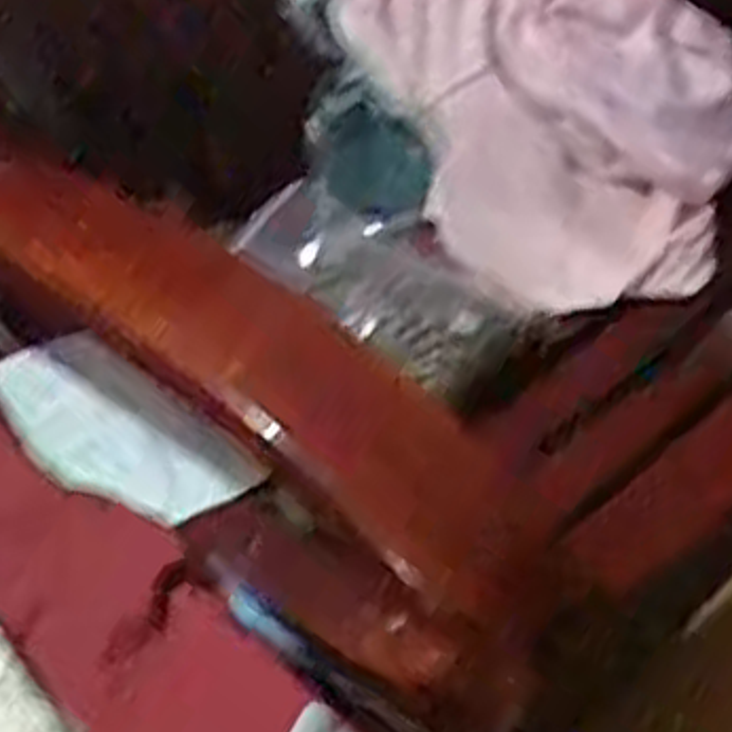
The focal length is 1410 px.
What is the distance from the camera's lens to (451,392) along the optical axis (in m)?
1.013

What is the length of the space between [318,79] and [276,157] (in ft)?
0.245

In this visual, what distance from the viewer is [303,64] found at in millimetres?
1166

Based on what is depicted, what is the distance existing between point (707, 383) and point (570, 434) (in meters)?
0.108

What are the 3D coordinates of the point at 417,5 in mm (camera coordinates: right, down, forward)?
(41, -280, 1119)

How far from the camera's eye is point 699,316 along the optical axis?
1029mm

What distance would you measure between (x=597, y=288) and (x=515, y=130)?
138 millimetres

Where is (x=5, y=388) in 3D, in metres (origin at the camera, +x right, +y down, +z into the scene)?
(-0.245, 0.016, 0.972)

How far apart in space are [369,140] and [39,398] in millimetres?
356

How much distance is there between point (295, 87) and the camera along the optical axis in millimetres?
1172

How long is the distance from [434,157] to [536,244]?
4.16 inches

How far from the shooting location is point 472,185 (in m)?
1.089

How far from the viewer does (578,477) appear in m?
1.042

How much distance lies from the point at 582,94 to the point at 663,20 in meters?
0.100

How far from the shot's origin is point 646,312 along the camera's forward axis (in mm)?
1020

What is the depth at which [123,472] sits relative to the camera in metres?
0.946

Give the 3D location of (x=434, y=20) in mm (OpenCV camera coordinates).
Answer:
(54, -268, 1113)

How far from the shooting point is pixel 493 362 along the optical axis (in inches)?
40.09
